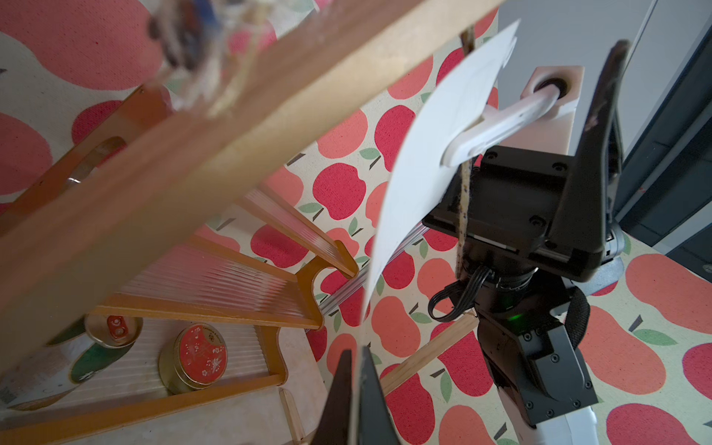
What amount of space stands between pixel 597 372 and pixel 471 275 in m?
0.70

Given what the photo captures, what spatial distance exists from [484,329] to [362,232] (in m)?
0.60

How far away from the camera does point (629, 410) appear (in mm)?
540

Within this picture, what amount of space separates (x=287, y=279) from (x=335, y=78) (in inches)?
23.55

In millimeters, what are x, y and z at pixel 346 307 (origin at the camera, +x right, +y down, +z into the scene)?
(-17, 311, 924)

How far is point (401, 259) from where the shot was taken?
0.92m

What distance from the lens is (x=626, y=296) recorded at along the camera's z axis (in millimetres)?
620

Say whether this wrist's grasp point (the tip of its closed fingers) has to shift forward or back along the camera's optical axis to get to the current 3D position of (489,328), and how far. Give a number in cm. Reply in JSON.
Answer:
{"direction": "forward", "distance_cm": 12.7}

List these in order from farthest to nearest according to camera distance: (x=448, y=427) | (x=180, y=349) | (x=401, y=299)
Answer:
(x=401, y=299)
(x=448, y=427)
(x=180, y=349)

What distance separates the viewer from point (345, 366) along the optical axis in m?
0.08

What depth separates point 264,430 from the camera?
0.48 metres

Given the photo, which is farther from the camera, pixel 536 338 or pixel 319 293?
pixel 319 293

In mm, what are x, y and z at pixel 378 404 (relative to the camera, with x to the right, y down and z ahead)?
(7, 47, 67)

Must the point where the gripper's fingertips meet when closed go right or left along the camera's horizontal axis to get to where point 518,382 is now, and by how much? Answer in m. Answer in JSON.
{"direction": "right", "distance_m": 0.127}

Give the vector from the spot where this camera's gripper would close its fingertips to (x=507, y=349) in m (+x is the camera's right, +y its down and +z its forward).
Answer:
(0.127, 0.050, 0.107)

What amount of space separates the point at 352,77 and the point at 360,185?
2.092 ft

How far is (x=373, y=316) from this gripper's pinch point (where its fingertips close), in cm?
82.2

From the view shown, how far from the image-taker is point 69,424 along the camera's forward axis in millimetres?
256

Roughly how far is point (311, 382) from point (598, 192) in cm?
78.4

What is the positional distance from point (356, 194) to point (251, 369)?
1.527ft

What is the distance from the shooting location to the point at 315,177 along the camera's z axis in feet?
1.94

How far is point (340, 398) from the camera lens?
0.07 m

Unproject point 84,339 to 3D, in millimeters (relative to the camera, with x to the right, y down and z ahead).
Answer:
(-250, 106, 232)

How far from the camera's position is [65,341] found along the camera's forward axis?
229 millimetres

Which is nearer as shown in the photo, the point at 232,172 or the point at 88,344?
the point at 232,172

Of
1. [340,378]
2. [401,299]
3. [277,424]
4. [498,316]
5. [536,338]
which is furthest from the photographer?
[401,299]
